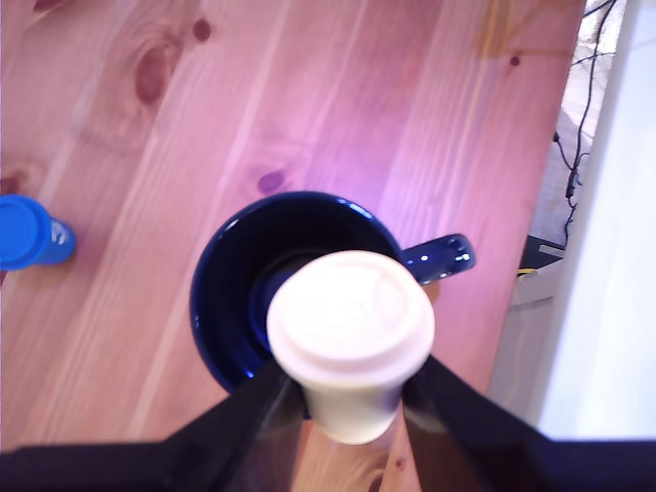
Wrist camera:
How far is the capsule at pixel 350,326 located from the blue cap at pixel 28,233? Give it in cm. about 19.5 centimeters
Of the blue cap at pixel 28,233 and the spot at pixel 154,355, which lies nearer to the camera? the blue cap at pixel 28,233
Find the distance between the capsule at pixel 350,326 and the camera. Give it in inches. about 3.8 inches
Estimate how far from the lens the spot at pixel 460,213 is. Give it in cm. about 27.1 centimeters
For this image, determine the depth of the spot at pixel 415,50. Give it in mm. about 282 millimeters
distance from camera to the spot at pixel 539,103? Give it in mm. about 281 millimeters
